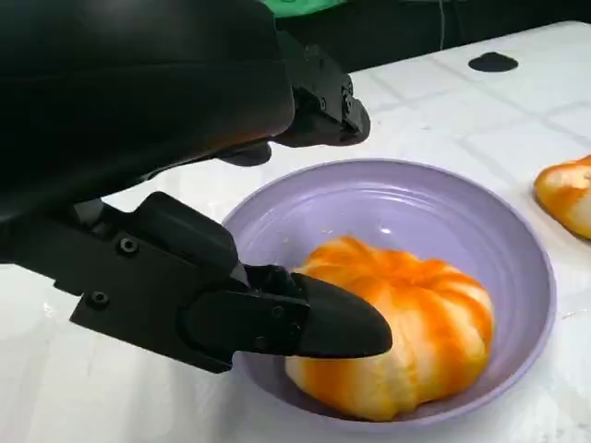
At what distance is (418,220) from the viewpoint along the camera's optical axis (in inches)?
10.12

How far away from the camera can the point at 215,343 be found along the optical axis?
0.09m

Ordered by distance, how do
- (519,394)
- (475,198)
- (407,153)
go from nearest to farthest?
(519,394)
(475,198)
(407,153)

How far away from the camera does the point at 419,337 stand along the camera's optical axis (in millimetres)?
143

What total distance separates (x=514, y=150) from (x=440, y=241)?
137 millimetres

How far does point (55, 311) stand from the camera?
9.75 inches

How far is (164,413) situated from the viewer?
186mm

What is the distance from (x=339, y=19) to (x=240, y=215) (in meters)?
0.33

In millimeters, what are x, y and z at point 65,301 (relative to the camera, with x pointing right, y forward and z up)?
(-165, 253, -55)

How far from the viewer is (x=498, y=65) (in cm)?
44.2

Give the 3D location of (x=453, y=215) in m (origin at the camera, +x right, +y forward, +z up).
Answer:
(0.106, 0.250, 0.005)

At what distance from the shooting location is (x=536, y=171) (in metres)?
0.29

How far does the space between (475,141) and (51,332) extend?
0.37 meters

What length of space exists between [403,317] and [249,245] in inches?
5.17

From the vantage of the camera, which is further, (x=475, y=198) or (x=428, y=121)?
(x=428, y=121)

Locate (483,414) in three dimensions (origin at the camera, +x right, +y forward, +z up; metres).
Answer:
(0.084, 0.165, -0.088)

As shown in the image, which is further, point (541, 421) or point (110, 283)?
point (541, 421)

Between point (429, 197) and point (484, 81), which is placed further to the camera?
point (484, 81)

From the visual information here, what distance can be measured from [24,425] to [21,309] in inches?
3.62

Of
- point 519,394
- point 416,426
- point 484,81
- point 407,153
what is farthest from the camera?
point 484,81

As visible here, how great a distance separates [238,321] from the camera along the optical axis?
9.5 centimetres

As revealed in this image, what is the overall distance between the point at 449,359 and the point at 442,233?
118mm

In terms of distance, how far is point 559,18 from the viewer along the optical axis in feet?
1.68
